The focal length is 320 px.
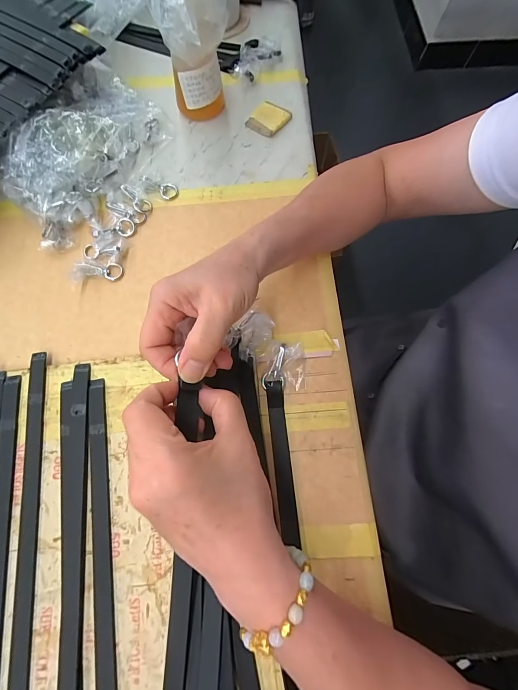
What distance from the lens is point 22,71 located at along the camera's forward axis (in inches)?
13.63

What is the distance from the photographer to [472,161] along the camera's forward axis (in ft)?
0.881

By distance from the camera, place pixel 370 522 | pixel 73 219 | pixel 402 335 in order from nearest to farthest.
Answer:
pixel 370 522 → pixel 73 219 → pixel 402 335

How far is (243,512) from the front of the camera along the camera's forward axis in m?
0.188

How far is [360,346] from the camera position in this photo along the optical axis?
0.528 meters

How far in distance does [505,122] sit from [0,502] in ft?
1.713

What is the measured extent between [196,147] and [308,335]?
30.0 cm

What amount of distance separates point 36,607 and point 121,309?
10.66 inches

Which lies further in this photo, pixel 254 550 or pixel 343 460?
pixel 343 460

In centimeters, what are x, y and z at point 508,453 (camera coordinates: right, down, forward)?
(17.0, 7.2, 24.5)

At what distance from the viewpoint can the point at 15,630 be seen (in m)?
0.263

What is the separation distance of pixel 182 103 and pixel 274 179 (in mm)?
166

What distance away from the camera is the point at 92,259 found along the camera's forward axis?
1.169 ft

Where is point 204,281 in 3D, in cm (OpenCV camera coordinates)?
(-4.2, -4.9, 23.0)

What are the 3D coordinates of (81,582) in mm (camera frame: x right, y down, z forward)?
(-152, 197, 274)

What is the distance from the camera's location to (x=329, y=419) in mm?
321

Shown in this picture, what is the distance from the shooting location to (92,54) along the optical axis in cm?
37.4

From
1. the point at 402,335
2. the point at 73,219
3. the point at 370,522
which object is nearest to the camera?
the point at 370,522

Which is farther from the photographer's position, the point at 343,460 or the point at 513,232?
the point at 513,232

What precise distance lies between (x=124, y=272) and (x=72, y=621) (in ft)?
1.060

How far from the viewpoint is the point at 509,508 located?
243mm

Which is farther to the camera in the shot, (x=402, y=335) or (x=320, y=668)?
(x=402, y=335)

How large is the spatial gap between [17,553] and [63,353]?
180 millimetres
